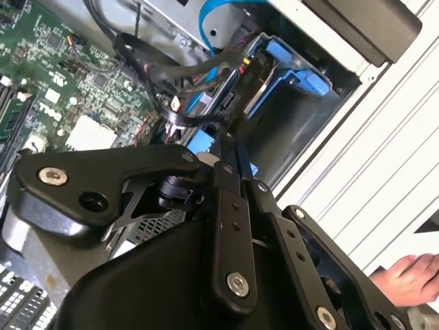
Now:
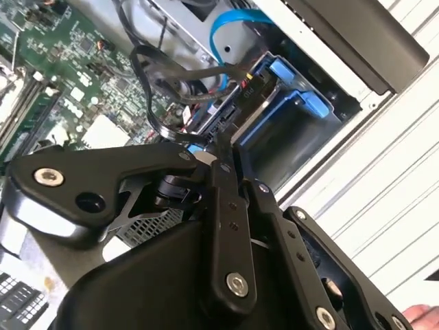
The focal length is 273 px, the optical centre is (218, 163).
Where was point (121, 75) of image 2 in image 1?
[98, 70]
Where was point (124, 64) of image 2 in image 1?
[99, 58]
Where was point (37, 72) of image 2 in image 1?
[4, 76]
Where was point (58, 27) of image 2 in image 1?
[19, 24]
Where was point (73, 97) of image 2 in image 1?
[48, 100]
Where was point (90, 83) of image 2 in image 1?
[65, 83]
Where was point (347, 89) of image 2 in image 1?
[345, 64]
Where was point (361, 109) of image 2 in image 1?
[361, 83]
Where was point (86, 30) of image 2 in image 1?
[51, 25]
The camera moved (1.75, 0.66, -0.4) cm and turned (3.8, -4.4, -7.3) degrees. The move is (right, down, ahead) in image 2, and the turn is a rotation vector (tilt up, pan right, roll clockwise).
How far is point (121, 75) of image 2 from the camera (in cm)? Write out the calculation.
In image 1: (98, 70)
Lens distortion: small
Without the rotation = (98, 70) rotated by (-3.8, 4.4, 7.3) degrees = (135, 80)
Shift in x = 135 − 121 = 14 px
Pixels from centre = 135 − 218 = -83 px
Depth = (focal length × move right − pixels from centre × move ahead) / shift = (273 × 1.75 − (-83) × (-0.4)) / 14 = (477.75 − 33.2) / 14 = 444.55 / 14 = 31.8 cm
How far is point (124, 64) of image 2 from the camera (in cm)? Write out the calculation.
In image 1: (99, 58)
Lens distortion: small
Without the rotation = (99, 58) rotated by (-3.8, 4.4, 7.3) degrees = (138, 69)
Shift in x = 138 − 124 = 14 px
Pixels from centre = 138 − 218 = -80 px
Depth = (focal length × move right − pixels from centre × move ahead) / shift = (273 × 1.75 − (-80) × (-0.4)) / 14 = (477.75 − 32) / 14 = 445.75 / 14 = 31.8 cm
